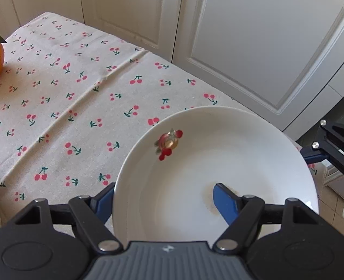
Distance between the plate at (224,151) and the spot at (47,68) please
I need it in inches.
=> Estimated: 10.1 inches.
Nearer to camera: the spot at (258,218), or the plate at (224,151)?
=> The spot at (258,218) is nearer.
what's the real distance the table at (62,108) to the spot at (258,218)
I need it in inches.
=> approx 8.7 inches
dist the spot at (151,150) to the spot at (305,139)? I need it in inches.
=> 32.8 inches or so.
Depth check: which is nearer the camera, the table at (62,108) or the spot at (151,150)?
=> The spot at (151,150) is nearer.
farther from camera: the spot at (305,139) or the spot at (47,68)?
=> The spot at (305,139) is the farther one.
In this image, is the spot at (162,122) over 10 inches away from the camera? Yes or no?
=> No
